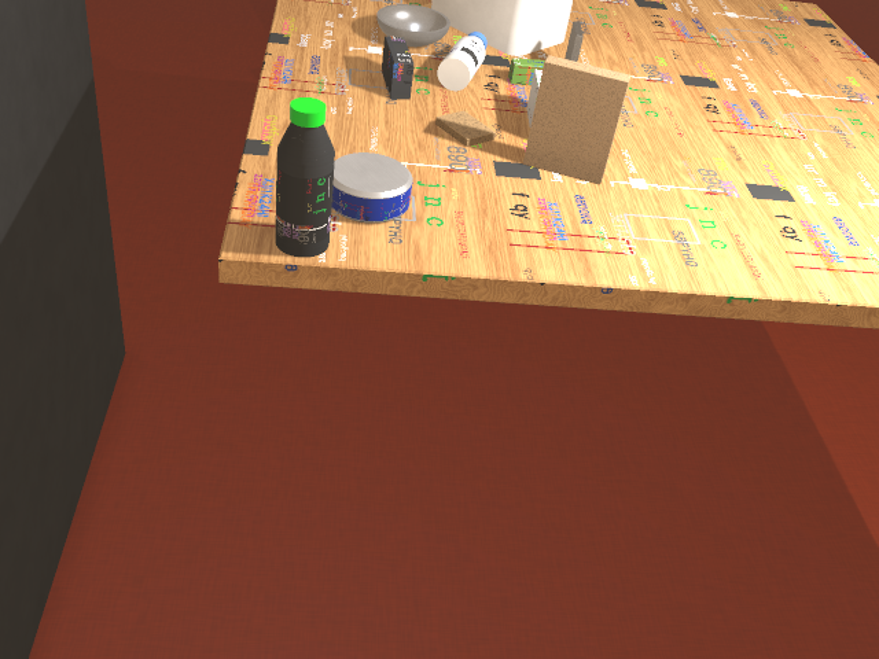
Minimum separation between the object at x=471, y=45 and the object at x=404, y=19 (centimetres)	2.8
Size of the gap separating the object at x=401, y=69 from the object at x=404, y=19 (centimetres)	5.9
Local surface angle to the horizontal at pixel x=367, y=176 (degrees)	0
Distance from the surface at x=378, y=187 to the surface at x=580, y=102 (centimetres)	24.6
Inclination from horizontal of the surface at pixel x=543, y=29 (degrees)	90
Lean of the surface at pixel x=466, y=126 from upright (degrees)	89
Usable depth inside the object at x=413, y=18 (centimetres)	2.9
